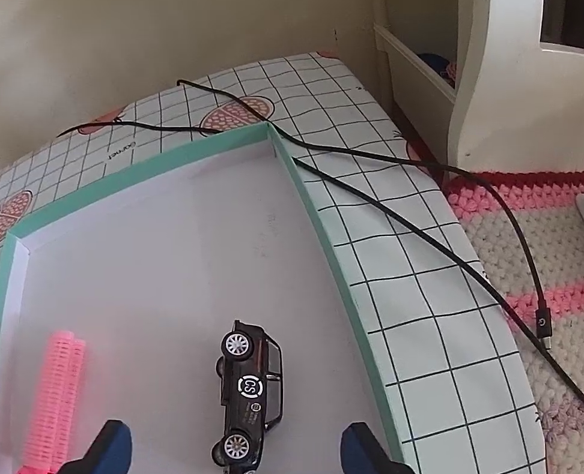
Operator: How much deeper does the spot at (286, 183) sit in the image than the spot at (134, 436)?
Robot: 9.3 cm.
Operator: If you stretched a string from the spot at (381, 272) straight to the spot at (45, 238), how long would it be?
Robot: 25.6 cm.
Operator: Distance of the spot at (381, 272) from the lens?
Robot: 20.4 cm.
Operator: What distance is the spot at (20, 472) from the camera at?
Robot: 12.2 cm.
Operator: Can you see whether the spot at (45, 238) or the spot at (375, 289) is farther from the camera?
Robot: The spot at (45, 238).
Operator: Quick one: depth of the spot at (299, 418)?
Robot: 15.6 cm.
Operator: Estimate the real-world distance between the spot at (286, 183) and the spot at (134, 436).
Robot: 18.2 cm.
